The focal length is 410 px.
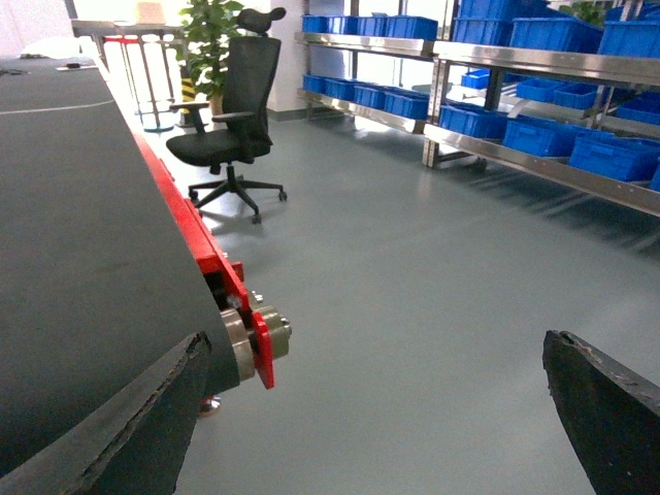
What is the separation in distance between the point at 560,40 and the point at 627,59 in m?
0.390

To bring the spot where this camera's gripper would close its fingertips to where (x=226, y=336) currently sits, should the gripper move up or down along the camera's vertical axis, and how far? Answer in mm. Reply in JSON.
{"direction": "down", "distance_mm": 64}

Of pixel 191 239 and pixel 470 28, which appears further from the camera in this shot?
pixel 470 28

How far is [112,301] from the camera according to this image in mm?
473

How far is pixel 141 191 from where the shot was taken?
30.31 inches

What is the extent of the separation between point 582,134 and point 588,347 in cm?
284.0

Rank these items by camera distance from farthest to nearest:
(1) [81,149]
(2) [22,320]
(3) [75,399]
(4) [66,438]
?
(1) [81,149]
(2) [22,320]
(3) [75,399]
(4) [66,438]

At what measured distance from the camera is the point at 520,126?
8.315ft

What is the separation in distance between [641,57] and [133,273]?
236.7cm

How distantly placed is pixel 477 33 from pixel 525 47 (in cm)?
37.4

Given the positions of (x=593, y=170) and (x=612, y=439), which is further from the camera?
(x=593, y=170)

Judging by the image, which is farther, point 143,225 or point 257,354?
point 143,225

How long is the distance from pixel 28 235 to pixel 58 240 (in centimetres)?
5.4

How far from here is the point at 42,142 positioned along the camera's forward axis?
1.021m

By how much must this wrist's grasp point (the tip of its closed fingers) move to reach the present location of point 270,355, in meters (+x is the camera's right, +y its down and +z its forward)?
(-0.081, 0.085, 0.353)

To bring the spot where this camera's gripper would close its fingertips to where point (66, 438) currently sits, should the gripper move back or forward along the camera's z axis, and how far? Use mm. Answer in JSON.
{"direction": "back", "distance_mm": 35}

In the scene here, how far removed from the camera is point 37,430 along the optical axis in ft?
1.193

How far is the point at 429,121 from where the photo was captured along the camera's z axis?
10.067ft

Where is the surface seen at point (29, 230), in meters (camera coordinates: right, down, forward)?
(-0.465, -0.040, 0.627)

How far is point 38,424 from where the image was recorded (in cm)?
36.4

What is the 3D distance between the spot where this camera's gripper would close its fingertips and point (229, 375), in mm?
381

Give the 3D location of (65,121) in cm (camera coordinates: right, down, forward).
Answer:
(-78.1, -39.1, 119.2)

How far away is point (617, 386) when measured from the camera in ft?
0.259

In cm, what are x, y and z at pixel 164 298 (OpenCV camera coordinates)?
(-20.0, 4.9, 48.1)

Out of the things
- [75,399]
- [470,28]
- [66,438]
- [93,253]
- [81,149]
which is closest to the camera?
[66,438]

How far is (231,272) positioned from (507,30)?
270.9 cm

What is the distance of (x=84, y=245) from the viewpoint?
585 mm
